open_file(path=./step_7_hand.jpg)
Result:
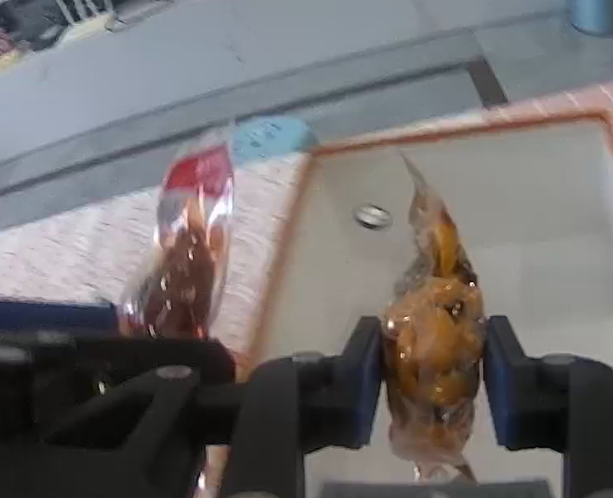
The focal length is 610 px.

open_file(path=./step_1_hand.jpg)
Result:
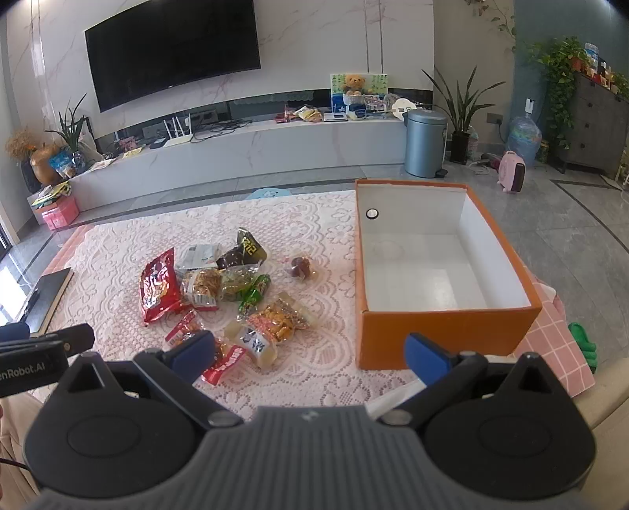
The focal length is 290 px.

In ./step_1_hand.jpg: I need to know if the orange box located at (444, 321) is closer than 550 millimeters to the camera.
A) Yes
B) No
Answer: A)
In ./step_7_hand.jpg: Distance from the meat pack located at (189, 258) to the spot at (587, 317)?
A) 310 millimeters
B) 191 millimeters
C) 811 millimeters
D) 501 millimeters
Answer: A)
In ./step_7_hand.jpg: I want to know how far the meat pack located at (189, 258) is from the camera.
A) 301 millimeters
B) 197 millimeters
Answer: B)
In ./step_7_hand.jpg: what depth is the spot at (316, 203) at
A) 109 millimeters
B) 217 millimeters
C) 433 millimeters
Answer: C)
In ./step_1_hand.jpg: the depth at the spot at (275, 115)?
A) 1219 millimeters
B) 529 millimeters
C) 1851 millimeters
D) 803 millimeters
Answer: C)
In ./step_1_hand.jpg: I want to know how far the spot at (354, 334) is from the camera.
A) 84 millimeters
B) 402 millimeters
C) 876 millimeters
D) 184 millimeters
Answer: B)
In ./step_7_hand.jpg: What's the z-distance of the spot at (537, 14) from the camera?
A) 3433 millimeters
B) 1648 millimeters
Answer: B)
